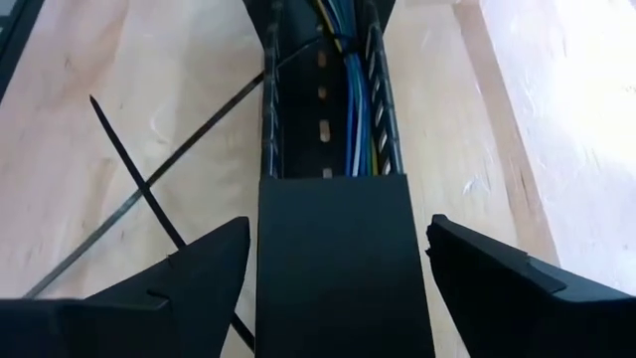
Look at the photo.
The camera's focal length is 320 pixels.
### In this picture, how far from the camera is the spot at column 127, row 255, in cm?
Approximately 13.7 cm.

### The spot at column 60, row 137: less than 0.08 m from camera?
No.

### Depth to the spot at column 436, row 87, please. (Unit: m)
0.177 m from the camera.

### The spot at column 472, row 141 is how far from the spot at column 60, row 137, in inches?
Somewhere around 8.2 in.

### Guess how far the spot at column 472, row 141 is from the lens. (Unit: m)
I'd estimate 0.164 m.

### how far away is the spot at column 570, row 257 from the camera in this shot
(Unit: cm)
14.3 cm, roughly.

